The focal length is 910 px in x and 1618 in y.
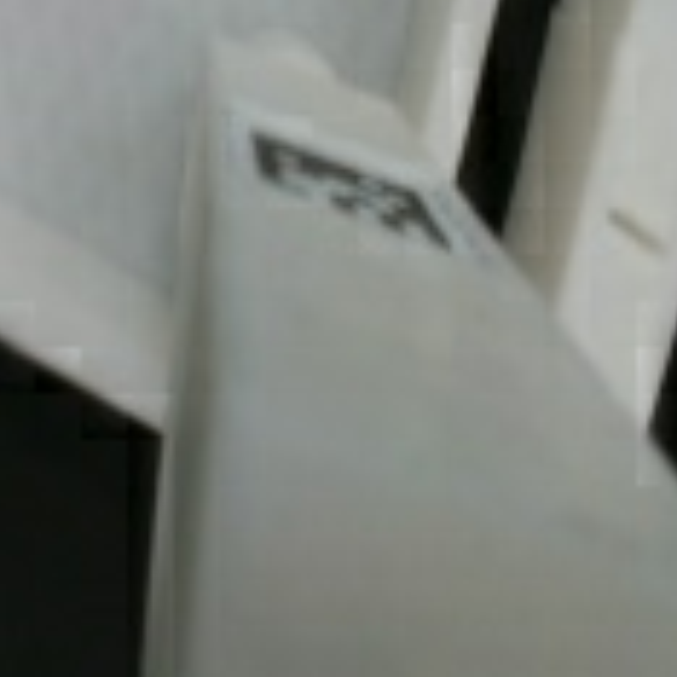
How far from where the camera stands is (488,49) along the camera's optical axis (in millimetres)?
174

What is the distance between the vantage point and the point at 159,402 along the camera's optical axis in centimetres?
14.8

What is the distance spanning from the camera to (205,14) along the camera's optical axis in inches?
6.53

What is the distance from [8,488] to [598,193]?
114mm

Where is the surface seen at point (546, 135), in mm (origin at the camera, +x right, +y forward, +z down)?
(38, 169, -21)

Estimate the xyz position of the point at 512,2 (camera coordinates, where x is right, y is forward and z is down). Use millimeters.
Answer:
(33, 174, -36)

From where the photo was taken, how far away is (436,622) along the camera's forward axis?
0.165ft

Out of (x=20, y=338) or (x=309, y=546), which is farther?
(x=20, y=338)

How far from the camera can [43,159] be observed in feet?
0.55

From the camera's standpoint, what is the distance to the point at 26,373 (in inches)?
6.82

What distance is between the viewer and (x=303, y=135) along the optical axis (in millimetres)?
109

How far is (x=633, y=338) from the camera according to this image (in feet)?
0.52

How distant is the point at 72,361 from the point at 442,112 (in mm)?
64

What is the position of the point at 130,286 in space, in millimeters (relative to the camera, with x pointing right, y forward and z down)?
(-39, 167, -5)

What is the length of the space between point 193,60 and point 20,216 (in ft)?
0.12

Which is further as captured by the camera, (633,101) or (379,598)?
(633,101)

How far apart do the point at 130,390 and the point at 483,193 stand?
73 mm

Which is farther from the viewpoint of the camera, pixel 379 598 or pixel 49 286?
pixel 49 286

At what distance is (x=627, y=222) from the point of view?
0.15 metres

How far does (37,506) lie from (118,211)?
0.04 m

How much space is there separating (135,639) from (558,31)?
106mm
